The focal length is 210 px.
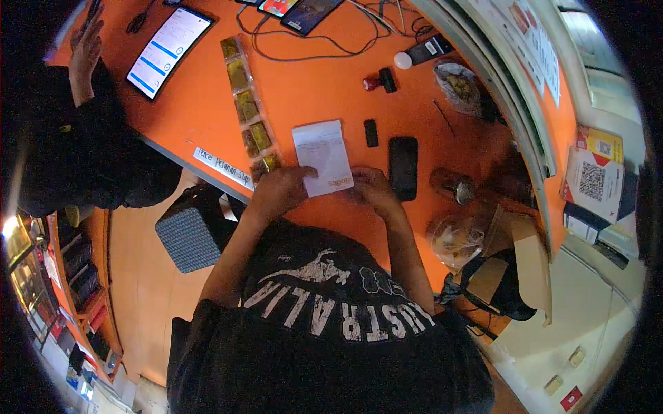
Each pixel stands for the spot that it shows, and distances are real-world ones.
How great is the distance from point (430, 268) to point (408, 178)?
353 mm

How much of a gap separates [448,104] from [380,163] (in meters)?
0.264

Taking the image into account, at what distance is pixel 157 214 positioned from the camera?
128.9 centimetres

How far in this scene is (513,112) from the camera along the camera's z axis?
18.3 cm

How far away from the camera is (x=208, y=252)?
797 mm

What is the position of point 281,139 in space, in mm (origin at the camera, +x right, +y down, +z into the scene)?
(-105, -160, 437)

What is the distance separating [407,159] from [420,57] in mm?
283

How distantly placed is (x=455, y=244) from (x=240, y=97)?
640mm

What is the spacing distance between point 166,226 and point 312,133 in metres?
0.759

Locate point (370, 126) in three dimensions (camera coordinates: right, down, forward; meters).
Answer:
(0.095, -0.198, 0.459)

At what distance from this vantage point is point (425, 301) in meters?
0.412

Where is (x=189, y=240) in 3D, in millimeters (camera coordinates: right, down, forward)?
(-602, 122, 765)

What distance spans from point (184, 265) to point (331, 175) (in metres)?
0.822

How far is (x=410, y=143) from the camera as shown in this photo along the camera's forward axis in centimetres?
48.9

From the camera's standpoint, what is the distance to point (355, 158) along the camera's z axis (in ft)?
1.571

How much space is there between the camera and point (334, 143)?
0.448 metres

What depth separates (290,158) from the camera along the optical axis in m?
0.452

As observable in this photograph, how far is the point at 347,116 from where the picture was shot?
0.442 meters
